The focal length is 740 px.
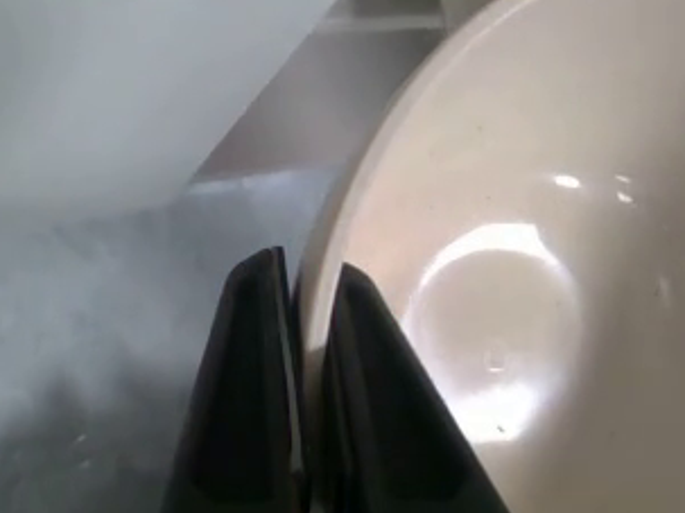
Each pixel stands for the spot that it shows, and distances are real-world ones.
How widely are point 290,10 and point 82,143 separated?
0.173 metres

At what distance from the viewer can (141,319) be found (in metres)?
0.786

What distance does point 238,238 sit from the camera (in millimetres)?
858

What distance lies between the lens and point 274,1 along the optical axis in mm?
361

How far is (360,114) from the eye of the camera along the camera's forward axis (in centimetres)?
81.0

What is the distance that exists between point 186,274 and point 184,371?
109mm

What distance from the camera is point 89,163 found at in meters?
0.518

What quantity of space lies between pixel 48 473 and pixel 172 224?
30.1cm

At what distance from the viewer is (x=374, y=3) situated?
1.707 feet

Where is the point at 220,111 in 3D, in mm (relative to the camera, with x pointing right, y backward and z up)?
(-84, -500, 97)

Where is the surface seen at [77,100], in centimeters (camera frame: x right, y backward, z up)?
(-14.5, -39.6, 8.6)

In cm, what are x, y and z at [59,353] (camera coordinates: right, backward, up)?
(-29.6, -73.6, -10.1)

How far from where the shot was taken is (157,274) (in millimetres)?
802

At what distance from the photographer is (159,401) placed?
781 millimetres

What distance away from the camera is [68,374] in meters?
0.738
